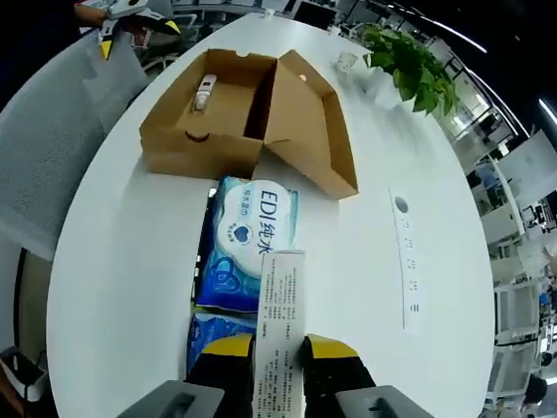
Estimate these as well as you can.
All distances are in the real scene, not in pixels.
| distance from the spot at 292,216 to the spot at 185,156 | 0.154 m |
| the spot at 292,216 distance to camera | 0.243 m |
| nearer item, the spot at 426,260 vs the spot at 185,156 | the spot at 185,156 |
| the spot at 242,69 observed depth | 0.387 m |
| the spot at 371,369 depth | 0.221 m |
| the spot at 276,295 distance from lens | 0.112 m |
